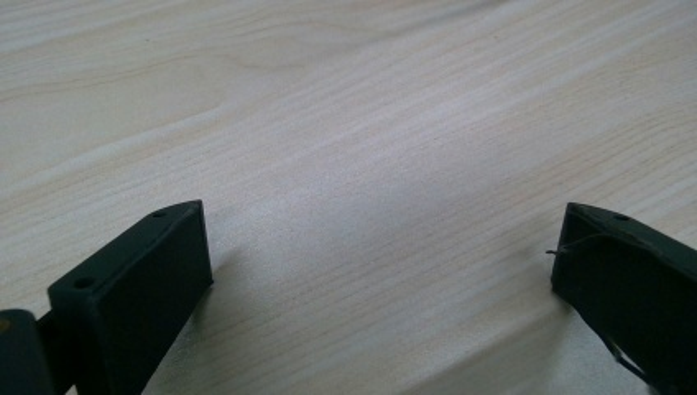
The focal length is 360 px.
<question>If I'm looking through this camera, how far away is the surface at <199, 122> (mm)? Return JSON.</question>
<answer>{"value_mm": 124}</answer>
<question>If I'm looking through this camera, how far away is the surface at <618, 371> (mm)? Return JSON.</question>
<answer>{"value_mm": 88}</answer>
<question>If I'm looking through this camera, how far away is the surface at <523, 305> (mm)? Return JSON.</question>
<answer>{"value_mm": 97}</answer>
<question>If I'm looking through this camera, how far away is the surface at <383, 153> (mm)? Return JSON.</question>
<answer>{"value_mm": 118}</answer>
